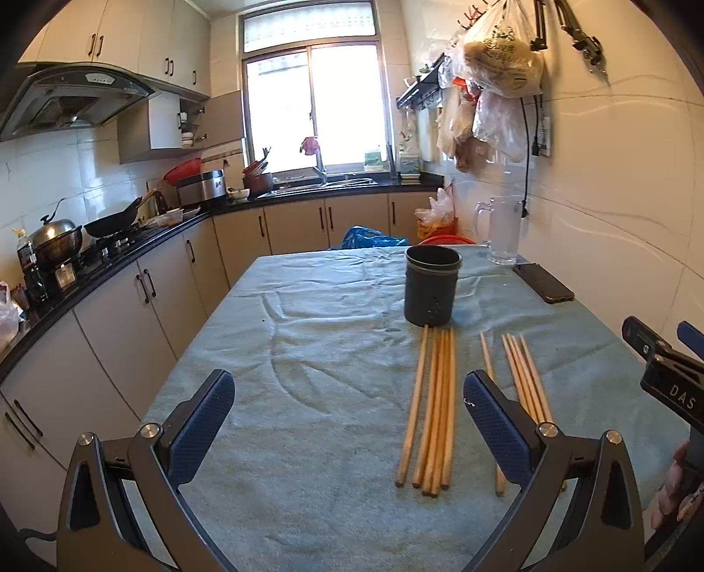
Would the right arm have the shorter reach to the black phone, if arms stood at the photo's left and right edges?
yes
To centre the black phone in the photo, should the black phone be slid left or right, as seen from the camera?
left
